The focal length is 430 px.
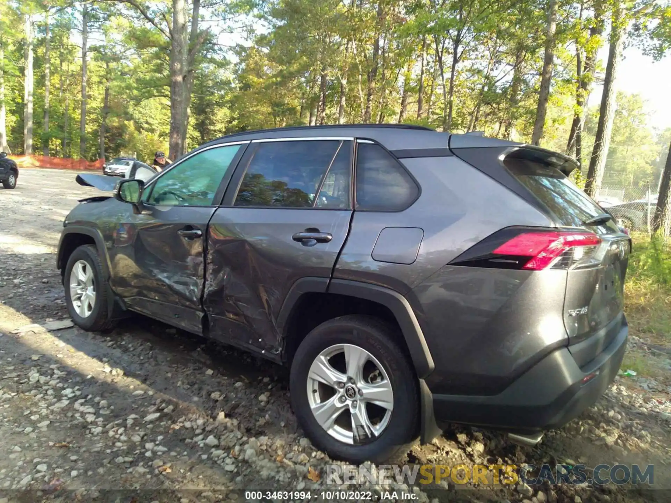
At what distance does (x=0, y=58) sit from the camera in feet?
104

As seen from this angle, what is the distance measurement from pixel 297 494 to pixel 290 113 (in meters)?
32.1

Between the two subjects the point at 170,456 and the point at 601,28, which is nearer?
the point at 170,456

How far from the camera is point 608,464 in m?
2.56

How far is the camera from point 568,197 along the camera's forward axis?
2322 mm

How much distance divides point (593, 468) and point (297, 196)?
2.37 m

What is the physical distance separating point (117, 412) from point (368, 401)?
170 cm

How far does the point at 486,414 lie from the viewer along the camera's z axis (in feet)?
6.59

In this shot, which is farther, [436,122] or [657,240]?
[436,122]

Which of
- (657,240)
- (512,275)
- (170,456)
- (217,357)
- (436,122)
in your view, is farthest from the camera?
(436,122)

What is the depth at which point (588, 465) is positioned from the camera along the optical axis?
2.53m

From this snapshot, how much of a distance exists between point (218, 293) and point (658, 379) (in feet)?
12.5

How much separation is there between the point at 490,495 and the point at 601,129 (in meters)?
10.5

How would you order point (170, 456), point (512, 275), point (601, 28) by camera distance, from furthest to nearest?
point (601, 28)
point (170, 456)
point (512, 275)

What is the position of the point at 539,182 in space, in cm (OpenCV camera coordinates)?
(105, -36, 222)

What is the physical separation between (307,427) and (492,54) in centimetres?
1556

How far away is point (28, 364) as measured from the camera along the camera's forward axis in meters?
3.33

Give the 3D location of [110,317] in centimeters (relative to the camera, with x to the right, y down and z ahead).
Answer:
(-201, 59, 387)

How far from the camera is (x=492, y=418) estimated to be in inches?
79.0

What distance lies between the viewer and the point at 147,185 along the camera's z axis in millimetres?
3600

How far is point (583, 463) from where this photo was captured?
254 centimetres

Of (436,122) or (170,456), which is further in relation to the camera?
(436,122)

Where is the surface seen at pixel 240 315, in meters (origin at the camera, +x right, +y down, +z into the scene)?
(-0.62, 0.42, 2.84)
